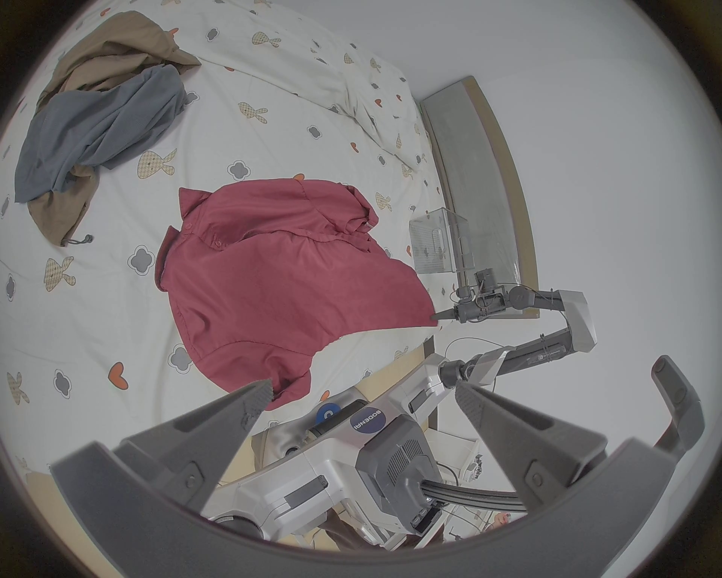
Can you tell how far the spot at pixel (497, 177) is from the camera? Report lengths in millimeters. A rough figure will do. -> 810
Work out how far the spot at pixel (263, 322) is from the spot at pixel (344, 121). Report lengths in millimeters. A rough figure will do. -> 658
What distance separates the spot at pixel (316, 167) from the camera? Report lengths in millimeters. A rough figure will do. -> 445
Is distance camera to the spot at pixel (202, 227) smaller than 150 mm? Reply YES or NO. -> NO.
